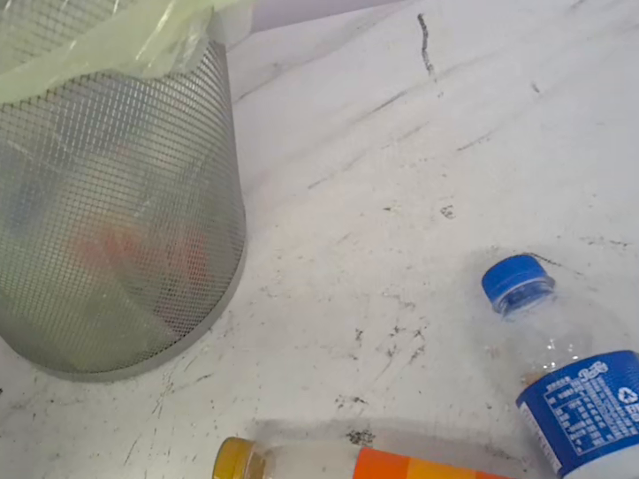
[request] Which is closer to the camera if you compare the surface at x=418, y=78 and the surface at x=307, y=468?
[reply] The surface at x=307, y=468.
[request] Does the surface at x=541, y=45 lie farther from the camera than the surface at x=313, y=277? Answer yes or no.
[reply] yes
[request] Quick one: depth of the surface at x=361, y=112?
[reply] Approximately 52.5 cm.
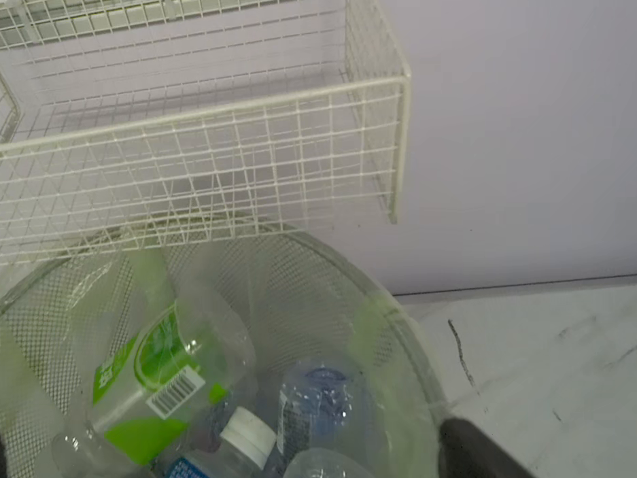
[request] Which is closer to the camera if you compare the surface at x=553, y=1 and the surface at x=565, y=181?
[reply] The surface at x=553, y=1.
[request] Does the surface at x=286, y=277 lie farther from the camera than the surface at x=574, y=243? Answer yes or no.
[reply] no
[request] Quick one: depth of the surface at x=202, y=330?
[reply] Approximately 29.3 cm.
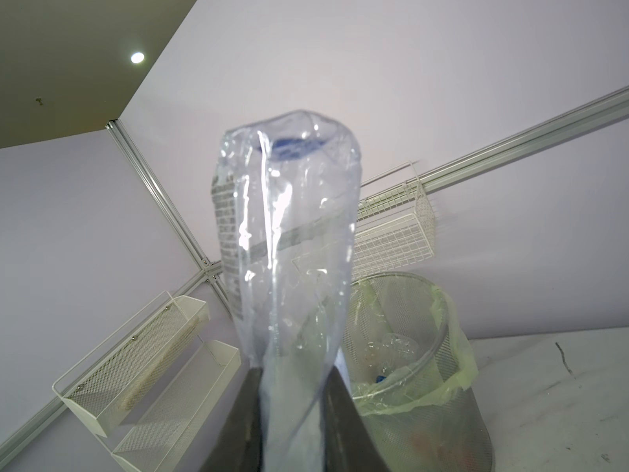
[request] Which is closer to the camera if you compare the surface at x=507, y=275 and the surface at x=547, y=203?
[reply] The surface at x=547, y=203.
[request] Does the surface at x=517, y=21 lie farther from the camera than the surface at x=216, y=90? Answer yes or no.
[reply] no
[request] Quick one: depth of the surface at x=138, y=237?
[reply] Approximately 77.5 cm.
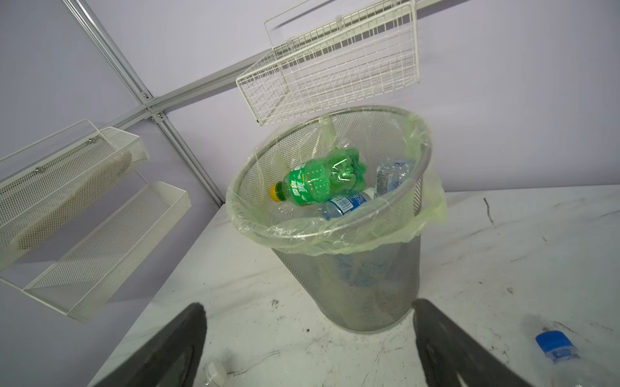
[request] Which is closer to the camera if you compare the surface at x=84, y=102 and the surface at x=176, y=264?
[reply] The surface at x=84, y=102.
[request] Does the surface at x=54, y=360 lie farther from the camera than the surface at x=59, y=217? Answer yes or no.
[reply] yes
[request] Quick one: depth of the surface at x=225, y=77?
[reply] Approximately 52.5 cm.
